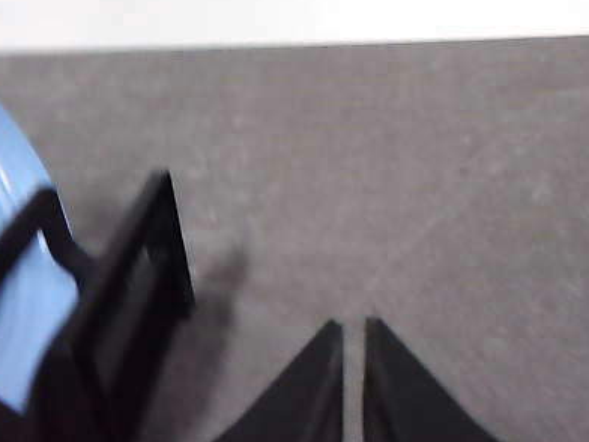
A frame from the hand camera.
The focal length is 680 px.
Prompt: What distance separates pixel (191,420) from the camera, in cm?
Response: About 29.5 cm

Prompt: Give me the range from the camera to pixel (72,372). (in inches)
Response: About 8.9 in

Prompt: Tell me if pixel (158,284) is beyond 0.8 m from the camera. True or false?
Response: False

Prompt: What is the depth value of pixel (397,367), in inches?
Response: About 3.9 in

